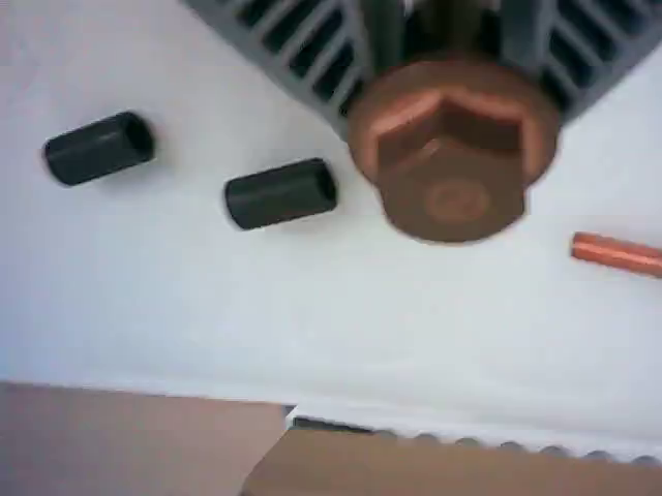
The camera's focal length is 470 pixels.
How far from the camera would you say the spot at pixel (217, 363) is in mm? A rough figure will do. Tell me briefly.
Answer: About 236mm.
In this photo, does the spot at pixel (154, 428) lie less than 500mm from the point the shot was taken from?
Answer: Yep
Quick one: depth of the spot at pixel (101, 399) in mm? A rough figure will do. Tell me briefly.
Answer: It's about 239mm away.
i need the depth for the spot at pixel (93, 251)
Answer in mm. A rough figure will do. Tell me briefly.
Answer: Maybe 236mm.
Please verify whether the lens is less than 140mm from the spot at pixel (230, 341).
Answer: Nope
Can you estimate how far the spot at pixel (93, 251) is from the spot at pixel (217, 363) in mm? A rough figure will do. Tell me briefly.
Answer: They're about 84mm apart.
